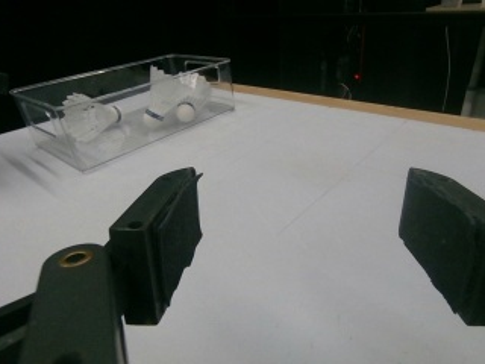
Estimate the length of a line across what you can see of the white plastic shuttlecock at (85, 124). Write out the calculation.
True span ≈ 4.5 cm
Edges: (80, 140), (94, 101)
Span in the image = √((94 - 80)² + (140 - 101)²) = 41 px
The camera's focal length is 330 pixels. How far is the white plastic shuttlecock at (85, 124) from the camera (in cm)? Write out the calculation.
Depth = focal length · true span / span in the image = 330 · 4.5 / 41 = 36.2 cm
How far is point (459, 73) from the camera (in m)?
1.465
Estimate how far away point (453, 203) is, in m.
0.077
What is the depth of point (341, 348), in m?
0.172
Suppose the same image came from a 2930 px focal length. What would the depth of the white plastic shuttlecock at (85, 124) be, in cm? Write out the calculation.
Depth = focal length · true span / span in the image = 2930 · 4.5 / 41 = 321.6 cm
